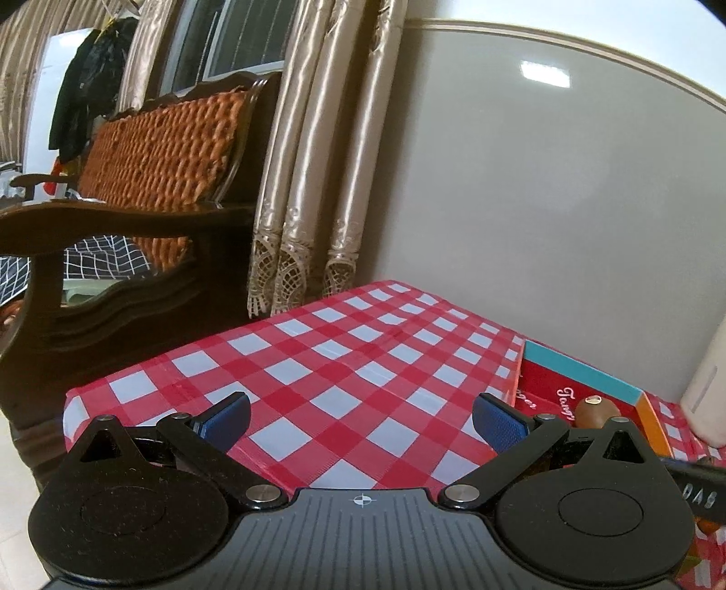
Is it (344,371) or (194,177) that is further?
(194,177)

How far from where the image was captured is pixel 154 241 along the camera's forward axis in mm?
701

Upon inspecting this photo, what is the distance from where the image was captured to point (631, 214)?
1.266 ft

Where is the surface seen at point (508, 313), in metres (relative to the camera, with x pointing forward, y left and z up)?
(0.539, -0.249, 0.001)

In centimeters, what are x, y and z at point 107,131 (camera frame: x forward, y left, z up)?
(112.3, 123.9, 88.8)

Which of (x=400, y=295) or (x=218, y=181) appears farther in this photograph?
(x=218, y=181)

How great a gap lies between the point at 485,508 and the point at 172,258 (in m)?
0.762

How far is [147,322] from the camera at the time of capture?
0.547 meters

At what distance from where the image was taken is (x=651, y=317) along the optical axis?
0.396m

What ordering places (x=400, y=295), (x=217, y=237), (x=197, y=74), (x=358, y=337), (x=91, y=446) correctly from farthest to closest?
1. (x=197, y=74)
2. (x=217, y=237)
3. (x=400, y=295)
4. (x=358, y=337)
5. (x=91, y=446)

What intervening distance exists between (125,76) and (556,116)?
6.313 feet

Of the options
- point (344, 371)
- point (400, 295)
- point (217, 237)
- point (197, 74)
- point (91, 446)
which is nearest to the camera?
point (91, 446)

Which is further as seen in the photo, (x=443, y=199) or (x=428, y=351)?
(x=443, y=199)

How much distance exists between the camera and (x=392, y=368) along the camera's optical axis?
0.327 m

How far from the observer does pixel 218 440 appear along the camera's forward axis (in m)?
0.102

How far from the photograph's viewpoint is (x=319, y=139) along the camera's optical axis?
1.661ft

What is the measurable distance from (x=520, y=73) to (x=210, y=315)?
75.7 cm

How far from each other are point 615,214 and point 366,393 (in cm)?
46.5

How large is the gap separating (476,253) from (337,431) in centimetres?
42.4

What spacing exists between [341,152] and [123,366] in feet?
1.845

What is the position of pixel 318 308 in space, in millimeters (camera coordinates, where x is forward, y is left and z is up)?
(418, 54, 6)

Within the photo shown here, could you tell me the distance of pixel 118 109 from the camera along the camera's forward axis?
117.3cm

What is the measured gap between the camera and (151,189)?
2.462 feet
